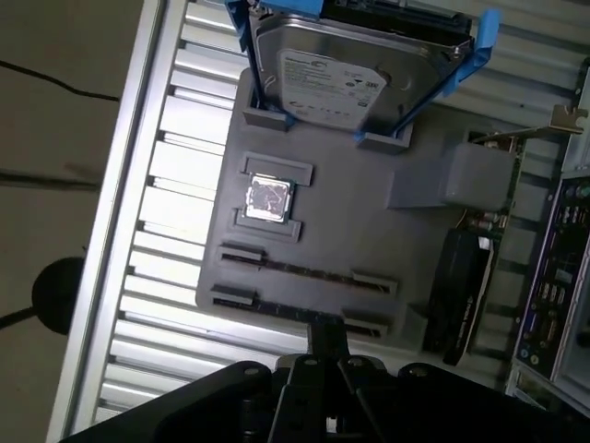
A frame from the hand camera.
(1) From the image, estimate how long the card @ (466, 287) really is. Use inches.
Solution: My estimate is 3.4 inches.
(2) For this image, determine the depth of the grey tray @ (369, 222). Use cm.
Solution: Roughly 30.7 centimeters.
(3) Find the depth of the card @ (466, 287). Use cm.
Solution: That's 23.9 centimeters.
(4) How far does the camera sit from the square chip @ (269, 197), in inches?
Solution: Roughly 11.6 inches from the viewpoint.
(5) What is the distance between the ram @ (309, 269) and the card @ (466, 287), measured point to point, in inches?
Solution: It comes to 4.8 inches.
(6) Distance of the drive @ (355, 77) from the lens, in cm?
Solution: Depth: 19.8 centimeters.
